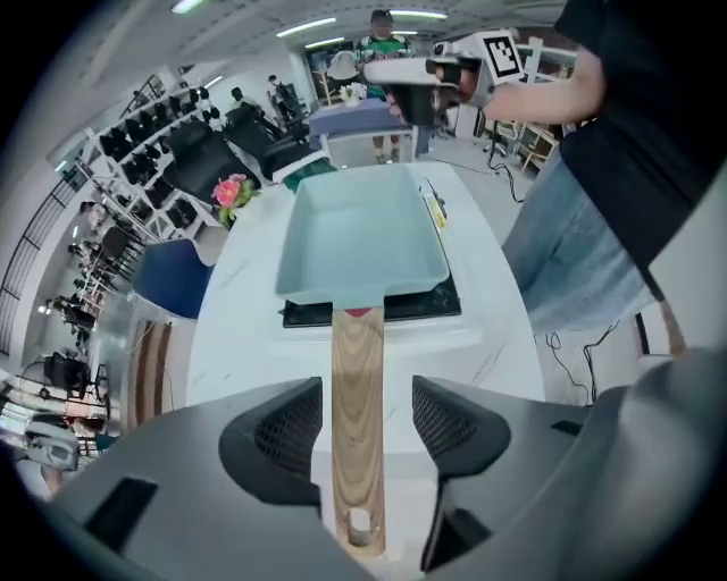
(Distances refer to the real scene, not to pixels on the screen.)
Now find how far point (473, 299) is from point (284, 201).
55.8 cm
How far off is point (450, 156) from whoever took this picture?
148.3 cm
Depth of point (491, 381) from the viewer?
21.2 cm
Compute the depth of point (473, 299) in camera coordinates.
26.8 cm
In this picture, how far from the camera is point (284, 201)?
46.1 cm
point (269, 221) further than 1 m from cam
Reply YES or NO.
NO
